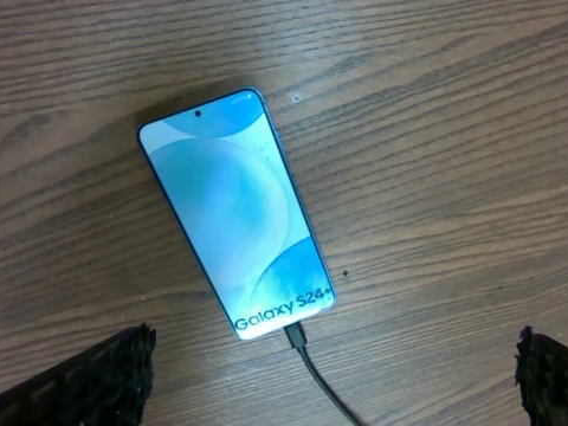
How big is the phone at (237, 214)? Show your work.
Real size ≈ 15.6 cm
Edges: (196, 106), (280, 326)
Apparent size = √((280 − 196)² + (326 − 106)²) = 235 px
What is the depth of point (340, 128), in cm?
24.8
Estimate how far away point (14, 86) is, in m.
0.205
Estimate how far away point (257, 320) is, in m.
0.267
